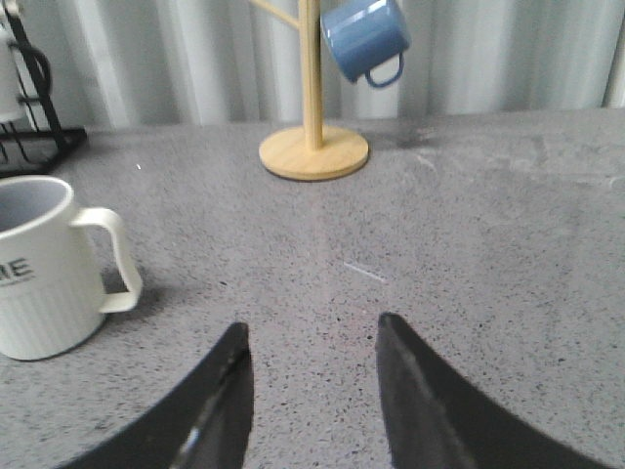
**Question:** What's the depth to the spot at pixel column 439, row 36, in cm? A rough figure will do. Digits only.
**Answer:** 65

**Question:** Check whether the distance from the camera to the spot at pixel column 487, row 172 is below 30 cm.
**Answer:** Nope.

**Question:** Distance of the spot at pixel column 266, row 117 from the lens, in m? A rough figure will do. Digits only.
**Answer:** 0.71

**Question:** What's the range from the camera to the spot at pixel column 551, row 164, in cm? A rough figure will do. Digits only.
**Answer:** 51

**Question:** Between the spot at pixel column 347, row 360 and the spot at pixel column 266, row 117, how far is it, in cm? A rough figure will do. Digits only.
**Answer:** 49

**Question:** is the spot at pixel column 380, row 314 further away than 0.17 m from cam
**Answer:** Yep.

